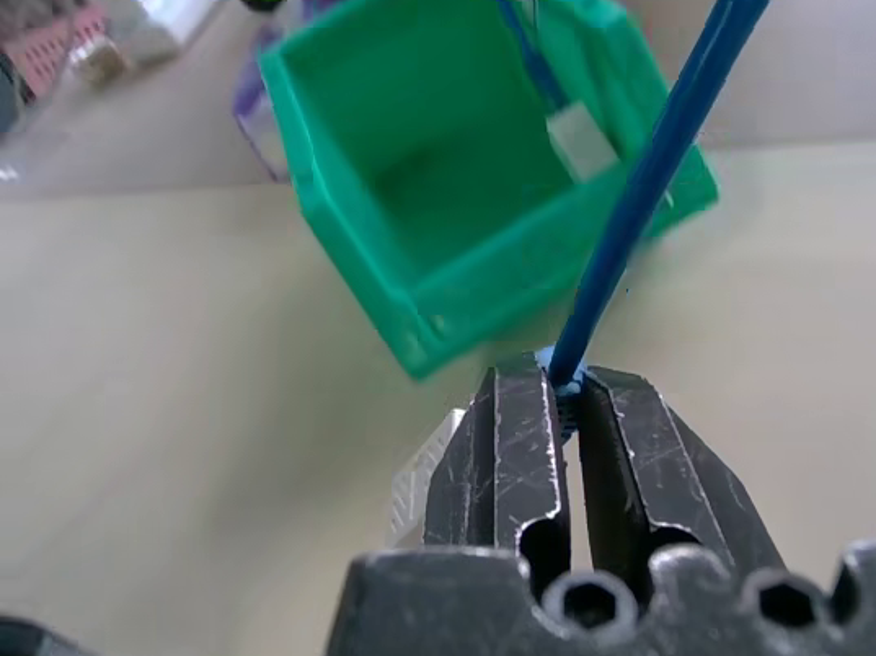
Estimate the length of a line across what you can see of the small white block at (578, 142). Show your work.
Real span: about 1.8 cm
Edge pixels: (558, 156), (599, 129)
Span in pixels = sqrt((599 - 558)^2 + (156 - 129)^2) = 49 px
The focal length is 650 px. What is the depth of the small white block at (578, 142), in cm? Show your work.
Depth = focal length * real span / span in pixels = 650 * 1.8 / 49 = 23.9 cm
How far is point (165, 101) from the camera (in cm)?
53.9
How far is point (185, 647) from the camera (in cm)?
23.0
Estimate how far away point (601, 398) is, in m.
0.082
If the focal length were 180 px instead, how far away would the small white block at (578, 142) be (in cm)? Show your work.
Depth = focal length * real span / span in pixels = 180 * 1.8 / 49 = 6.6 cm
